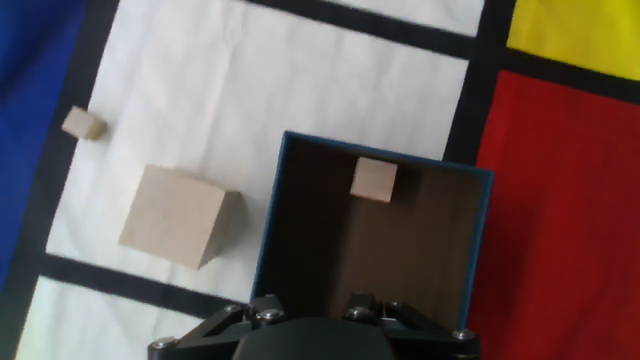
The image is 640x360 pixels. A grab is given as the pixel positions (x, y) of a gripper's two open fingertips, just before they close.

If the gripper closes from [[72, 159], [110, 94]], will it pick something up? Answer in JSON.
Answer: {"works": true}

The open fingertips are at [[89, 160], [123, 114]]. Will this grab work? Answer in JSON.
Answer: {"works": false, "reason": "slips"}

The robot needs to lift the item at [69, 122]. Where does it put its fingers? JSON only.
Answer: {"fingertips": [[63, 112], [111, 137]]}

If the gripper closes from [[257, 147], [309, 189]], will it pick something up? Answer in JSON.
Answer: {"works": true}

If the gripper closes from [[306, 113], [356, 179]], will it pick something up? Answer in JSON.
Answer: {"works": true}

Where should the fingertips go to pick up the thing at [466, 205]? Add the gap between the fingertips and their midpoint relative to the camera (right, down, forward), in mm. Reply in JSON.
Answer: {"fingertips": [[379, 172], [386, 138]], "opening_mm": 26, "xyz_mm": [45, -15, 339]}

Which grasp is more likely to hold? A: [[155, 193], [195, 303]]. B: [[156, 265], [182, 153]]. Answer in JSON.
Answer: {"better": "B", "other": "finger_hits_object"}

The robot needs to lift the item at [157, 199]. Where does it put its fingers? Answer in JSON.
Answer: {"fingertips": [[174, 267], [201, 163]]}

